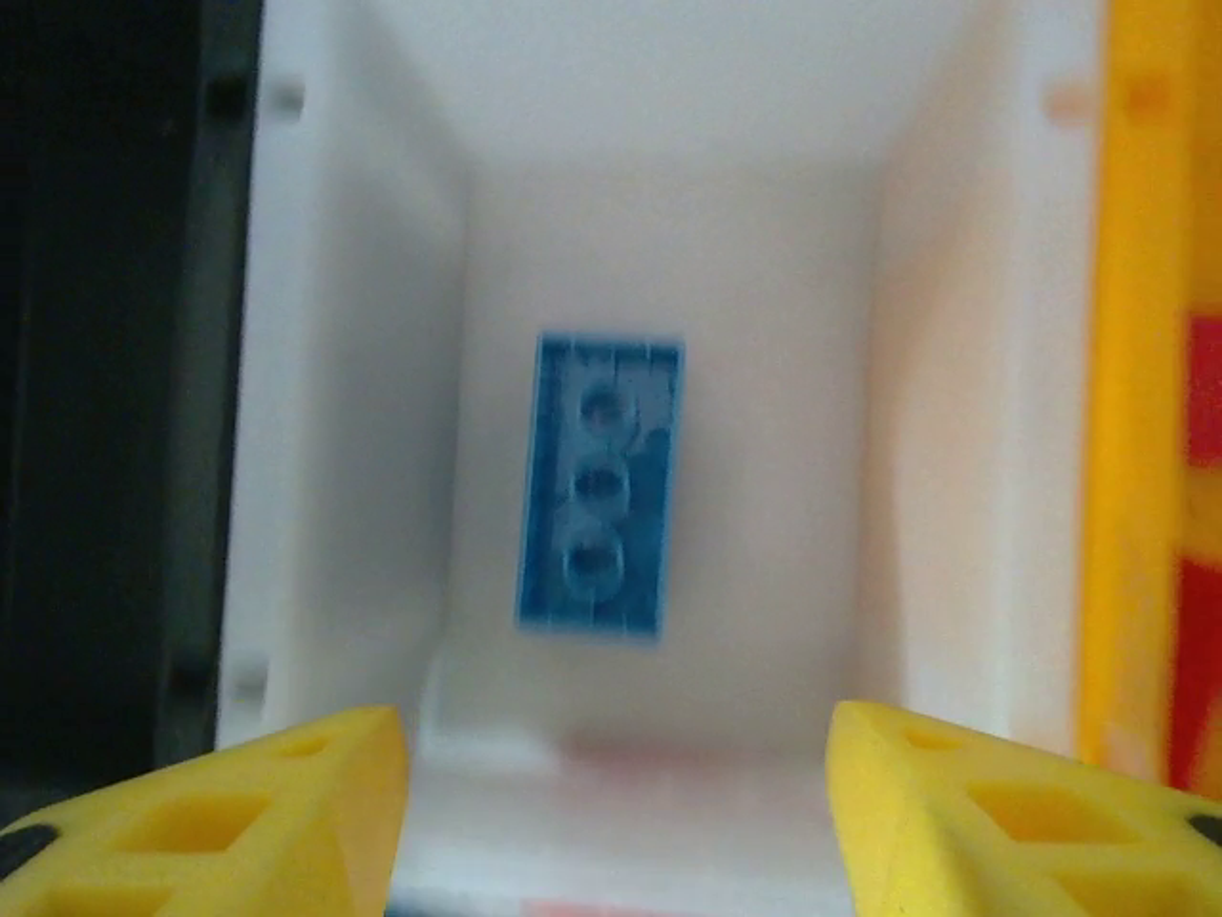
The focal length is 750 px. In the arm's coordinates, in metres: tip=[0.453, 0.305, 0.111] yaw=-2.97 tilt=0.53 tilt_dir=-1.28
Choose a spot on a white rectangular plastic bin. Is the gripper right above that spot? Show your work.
White rectangular plastic bin: at (346, 383)
Going straight down, the gripper lands at: (635, 646)
Error right in the image ≈ -0.046 m
Error up in the image ≈ 0.051 m
Image right, in the arm's axes = (cos(yaw), sin(yaw)) = (cos(-2.97), sin(-2.97)) = (-0.985, -0.171)
Image up, in the arm's axes = (-sin(yaw), cos(yaw)) = (0.171, -0.985)
Move = error right × image right + error up × image up = -0.046 × (-0.985, -0.171) + 0.051 × (0.171, -0.985) = (0.054, -0.042) m
Goal = tip + move = (0.453, 0.305) + (0.054, -0.042) = (0.507, 0.263) m
Length of the move = √(0.054² + (-0.042)²) = 0.068 m
Lined up (within 0.02 m)? 0.068 ≥ 0.02, so no
